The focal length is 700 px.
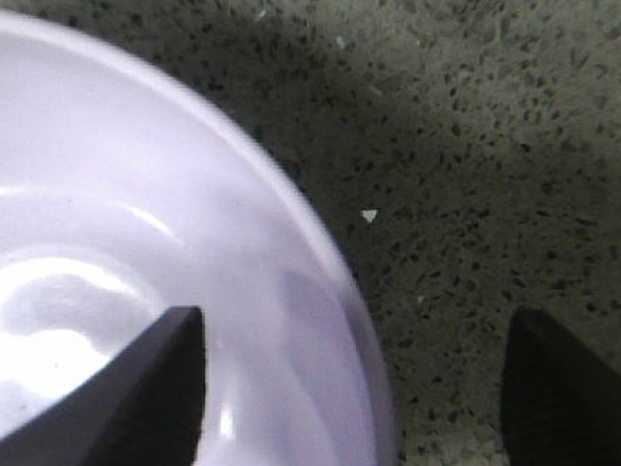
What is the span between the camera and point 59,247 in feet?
0.49

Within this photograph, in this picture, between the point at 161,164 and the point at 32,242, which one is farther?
the point at 32,242

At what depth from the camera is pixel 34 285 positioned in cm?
15.2

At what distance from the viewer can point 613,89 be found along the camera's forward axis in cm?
15.3

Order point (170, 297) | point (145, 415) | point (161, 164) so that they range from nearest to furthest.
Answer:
point (145, 415) < point (161, 164) < point (170, 297)

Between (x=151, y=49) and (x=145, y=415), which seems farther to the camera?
(x=151, y=49)

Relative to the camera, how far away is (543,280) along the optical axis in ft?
0.51

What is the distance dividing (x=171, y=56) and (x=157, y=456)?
88 millimetres

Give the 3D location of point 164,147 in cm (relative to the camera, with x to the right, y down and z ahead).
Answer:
(-2.5, -1.5, 12.1)

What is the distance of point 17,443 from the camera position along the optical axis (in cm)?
8.0

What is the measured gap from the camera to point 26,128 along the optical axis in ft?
0.43

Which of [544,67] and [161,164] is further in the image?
[544,67]

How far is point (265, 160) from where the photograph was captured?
0.329ft

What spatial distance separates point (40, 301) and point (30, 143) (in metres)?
0.04

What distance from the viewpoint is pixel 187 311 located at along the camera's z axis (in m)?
0.12

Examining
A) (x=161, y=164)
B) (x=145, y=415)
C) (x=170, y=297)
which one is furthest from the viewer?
(x=170, y=297)

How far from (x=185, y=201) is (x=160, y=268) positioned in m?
0.02

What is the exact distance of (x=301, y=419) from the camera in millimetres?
137

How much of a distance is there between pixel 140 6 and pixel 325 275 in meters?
0.09

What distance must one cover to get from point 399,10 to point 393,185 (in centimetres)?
3.9

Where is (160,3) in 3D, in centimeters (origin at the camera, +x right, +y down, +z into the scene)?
(-3.2, -5.0, 15.3)

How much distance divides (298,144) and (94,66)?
0.06 meters

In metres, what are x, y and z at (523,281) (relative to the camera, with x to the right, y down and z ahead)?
(0.048, 0.011, 0.157)
